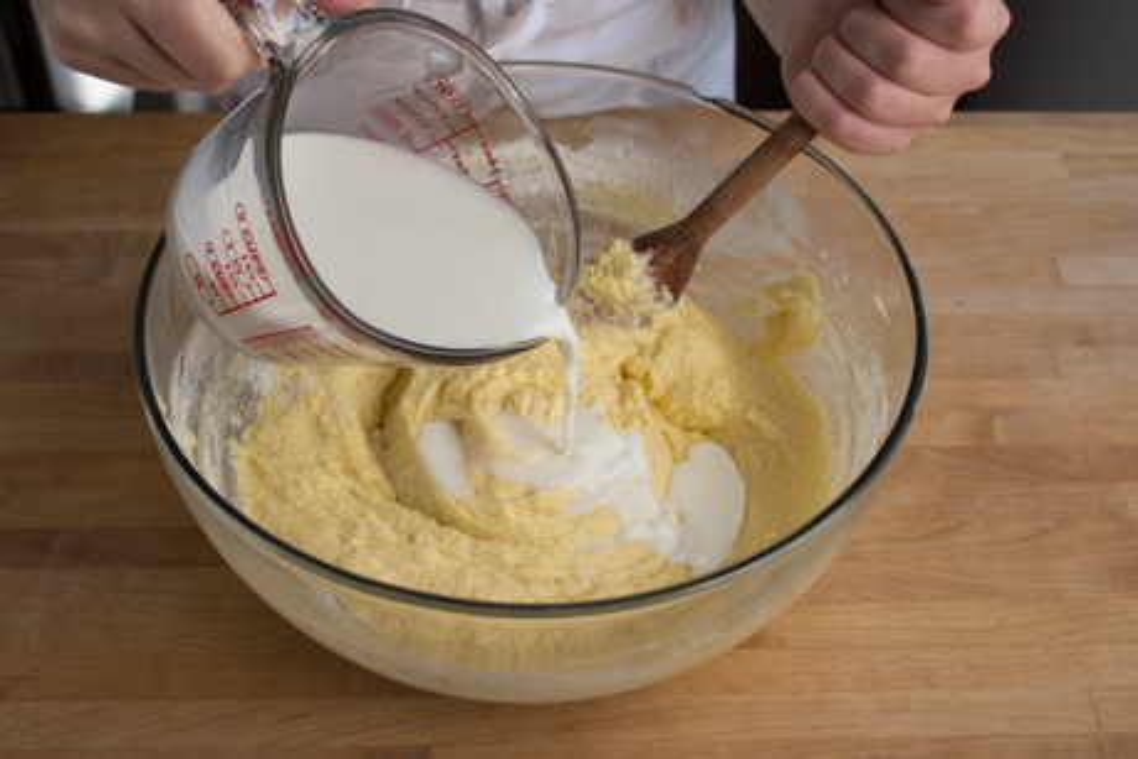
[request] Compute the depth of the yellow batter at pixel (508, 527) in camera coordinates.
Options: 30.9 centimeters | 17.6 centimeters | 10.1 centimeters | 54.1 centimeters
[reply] 54.1 centimeters
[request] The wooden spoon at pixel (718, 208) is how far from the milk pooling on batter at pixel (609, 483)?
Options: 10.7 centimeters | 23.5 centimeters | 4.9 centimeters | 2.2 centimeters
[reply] 10.7 centimeters
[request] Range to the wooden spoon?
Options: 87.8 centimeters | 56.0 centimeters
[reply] 56.0 centimeters
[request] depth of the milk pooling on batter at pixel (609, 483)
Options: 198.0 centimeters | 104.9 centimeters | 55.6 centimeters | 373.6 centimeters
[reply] 55.6 centimeters
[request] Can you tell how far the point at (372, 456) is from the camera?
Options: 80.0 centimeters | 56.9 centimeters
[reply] 56.9 centimeters
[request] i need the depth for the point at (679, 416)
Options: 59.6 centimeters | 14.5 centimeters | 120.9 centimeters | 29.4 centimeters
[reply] 59.6 centimeters
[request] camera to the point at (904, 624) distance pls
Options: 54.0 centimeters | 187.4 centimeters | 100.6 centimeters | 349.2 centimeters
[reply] 54.0 centimeters
